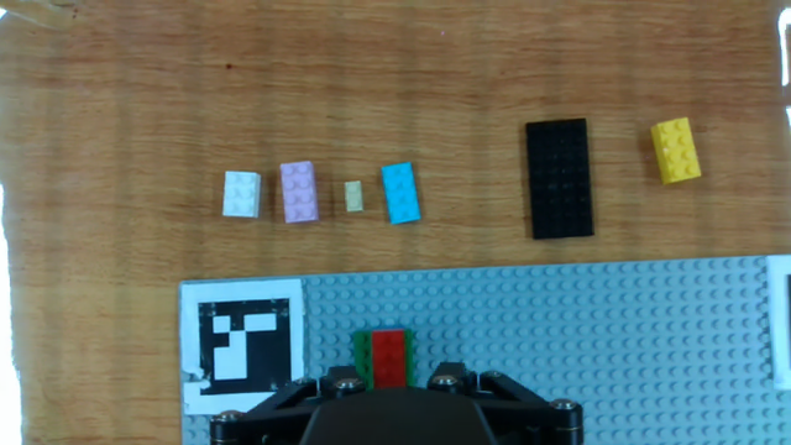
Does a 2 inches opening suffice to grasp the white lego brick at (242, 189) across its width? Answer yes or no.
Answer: yes
